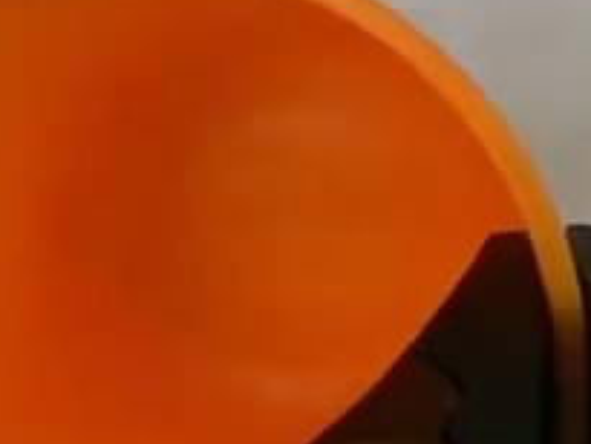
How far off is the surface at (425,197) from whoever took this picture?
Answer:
~14.0 cm
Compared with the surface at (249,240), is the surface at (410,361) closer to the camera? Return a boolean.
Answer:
true
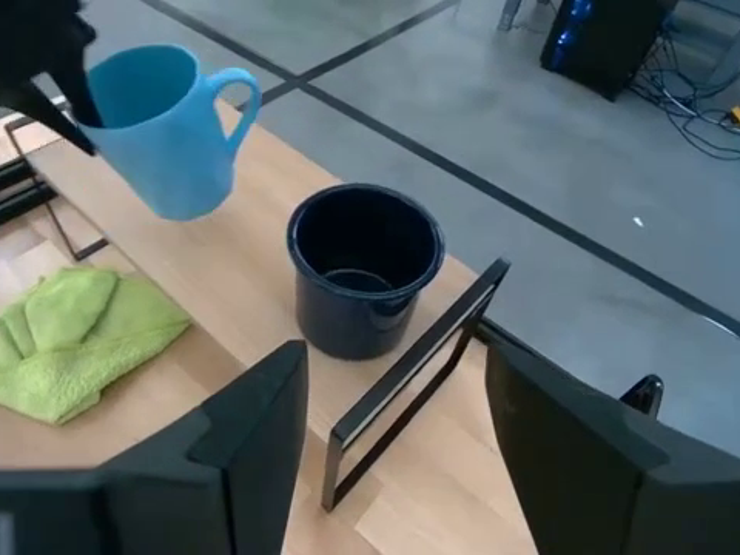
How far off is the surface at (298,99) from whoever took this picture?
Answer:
~232.3 cm
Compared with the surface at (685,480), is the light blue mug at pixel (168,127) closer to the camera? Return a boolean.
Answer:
false
